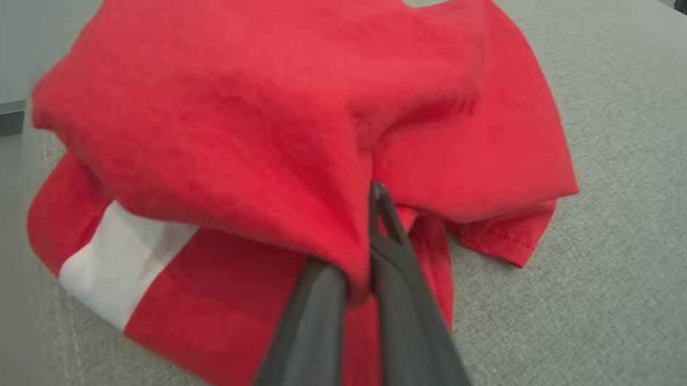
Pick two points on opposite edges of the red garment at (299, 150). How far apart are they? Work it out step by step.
True size ≈ 16.1 cm
Edge pixels: (147, 346), (410, 8)
Apparent size = sqrt((410 - 147)^2 + (346 - 8)^2) = 428 px
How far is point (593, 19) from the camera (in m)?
0.48
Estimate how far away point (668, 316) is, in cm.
18.7
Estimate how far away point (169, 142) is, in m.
0.09
